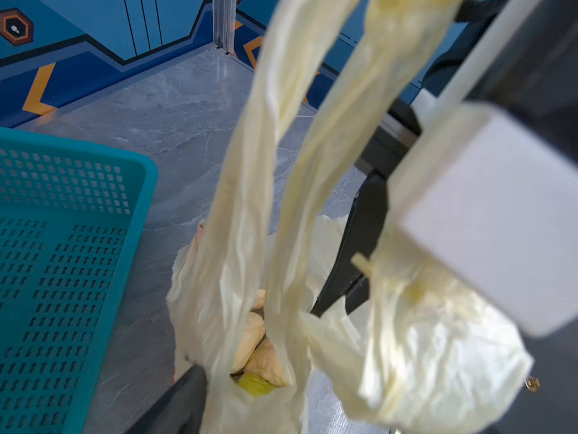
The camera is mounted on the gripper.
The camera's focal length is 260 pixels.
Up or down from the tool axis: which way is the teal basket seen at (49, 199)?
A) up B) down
B
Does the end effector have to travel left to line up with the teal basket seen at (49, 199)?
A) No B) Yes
B
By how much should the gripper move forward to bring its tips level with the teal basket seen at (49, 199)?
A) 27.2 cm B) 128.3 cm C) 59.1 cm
A
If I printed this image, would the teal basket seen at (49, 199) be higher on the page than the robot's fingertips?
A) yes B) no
A
